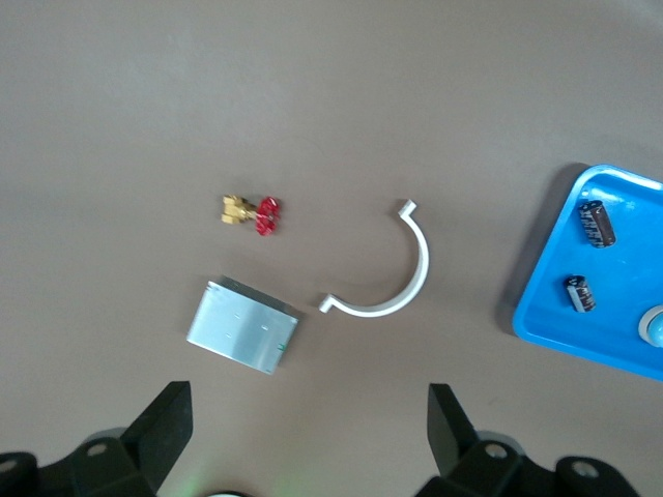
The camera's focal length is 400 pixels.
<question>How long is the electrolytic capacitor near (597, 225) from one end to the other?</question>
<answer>Estimated 6.5 cm.</answer>
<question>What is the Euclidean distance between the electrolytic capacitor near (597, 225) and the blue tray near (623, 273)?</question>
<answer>Around 11.0 cm, point to point.</answer>
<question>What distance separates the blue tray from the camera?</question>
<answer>It's 58.6 cm away.</answer>
